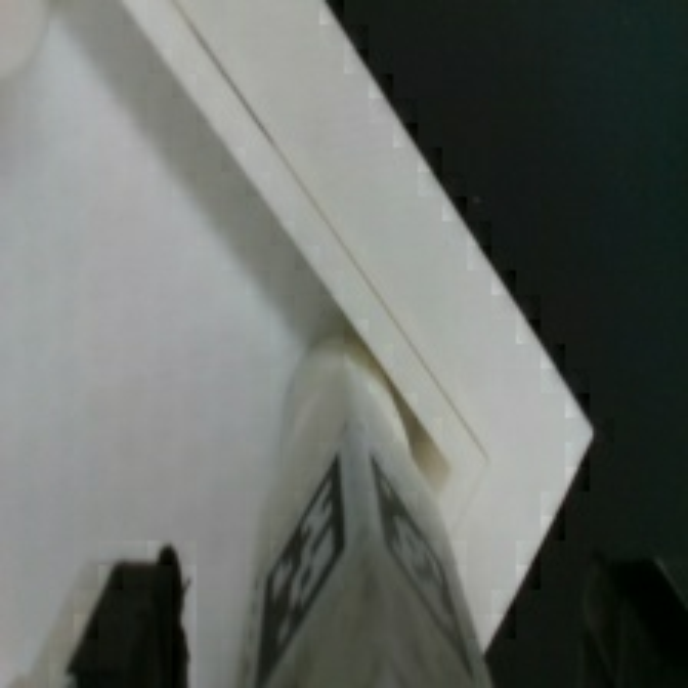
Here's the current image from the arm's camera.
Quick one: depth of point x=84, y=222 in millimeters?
132 millimetres
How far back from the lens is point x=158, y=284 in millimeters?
136 millimetres
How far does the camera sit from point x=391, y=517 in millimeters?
81 millimetres
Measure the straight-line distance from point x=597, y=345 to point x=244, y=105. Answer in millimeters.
116 millimetres
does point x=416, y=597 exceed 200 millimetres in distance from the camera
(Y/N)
N
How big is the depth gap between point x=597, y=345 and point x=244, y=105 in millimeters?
46 millimetres
